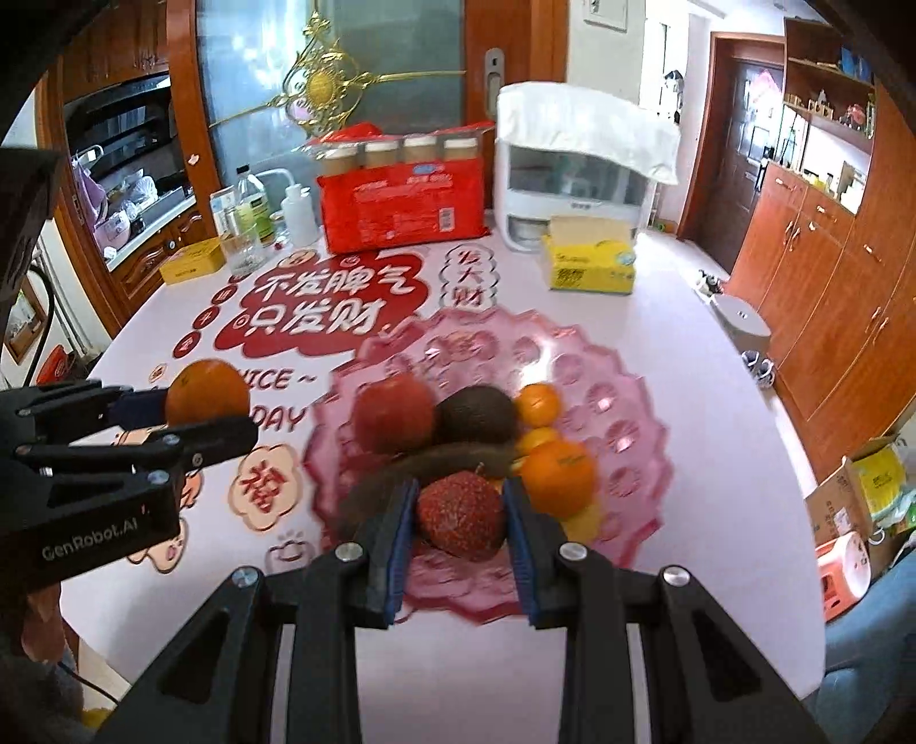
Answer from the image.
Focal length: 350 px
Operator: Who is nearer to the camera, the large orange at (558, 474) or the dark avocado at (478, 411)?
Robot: the large orange
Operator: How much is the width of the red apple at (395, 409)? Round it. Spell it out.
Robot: six centimetres
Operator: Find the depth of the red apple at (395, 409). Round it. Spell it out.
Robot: twenty-four centimetres
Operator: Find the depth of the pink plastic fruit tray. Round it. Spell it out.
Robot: thirty-four centimetres
